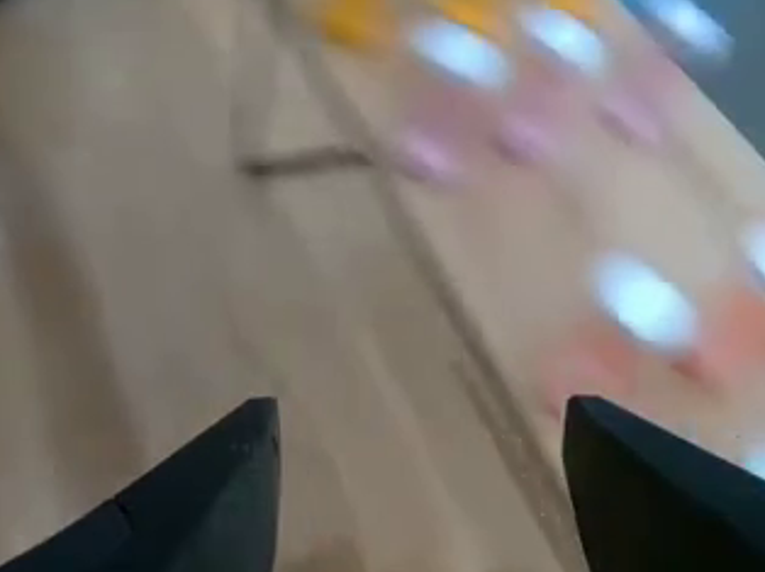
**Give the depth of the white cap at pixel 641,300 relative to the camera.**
From the viewpoint of this photo, the white cap at pixel 641,300 is 32.0 centimeters away.

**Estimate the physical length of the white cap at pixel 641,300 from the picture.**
The real-world length of the white cap at pixel 641,300 comes to approximately 4.9 centimeters.

